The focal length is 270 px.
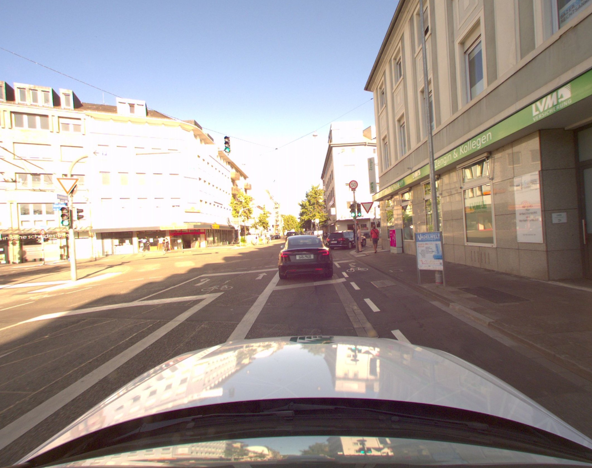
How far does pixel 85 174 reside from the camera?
3170 cm

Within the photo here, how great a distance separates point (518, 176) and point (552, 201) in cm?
92

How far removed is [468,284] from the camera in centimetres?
600

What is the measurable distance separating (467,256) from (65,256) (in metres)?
38.2

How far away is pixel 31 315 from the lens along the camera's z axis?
6.39m

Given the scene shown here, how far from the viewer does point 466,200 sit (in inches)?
334

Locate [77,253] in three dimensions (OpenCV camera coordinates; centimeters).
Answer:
(-2450, 221, 3154)

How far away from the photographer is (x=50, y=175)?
3071 cm

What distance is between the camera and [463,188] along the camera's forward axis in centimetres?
844

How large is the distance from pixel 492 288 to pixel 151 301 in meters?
7.78

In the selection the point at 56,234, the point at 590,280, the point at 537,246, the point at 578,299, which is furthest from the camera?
the point at 56,234

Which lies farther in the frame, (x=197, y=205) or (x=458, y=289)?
(x=197, y=205)

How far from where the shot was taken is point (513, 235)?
255 inches

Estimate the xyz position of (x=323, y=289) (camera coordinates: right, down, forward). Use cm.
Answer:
(75, 147, 728)

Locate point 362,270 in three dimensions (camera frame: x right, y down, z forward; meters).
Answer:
(2.42, 1.33, 9.76)

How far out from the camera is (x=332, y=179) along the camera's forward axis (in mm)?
49142

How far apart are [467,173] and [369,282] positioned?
493 cm

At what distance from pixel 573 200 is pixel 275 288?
23.9ft

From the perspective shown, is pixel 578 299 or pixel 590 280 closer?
pixel 578 299

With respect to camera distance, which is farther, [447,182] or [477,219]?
[447,182]

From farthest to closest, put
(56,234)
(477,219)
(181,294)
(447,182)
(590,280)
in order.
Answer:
(56,234), (447,182), (477,219), (181,294), (590,280)

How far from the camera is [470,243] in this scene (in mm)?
8298

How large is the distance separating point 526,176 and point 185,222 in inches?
1386
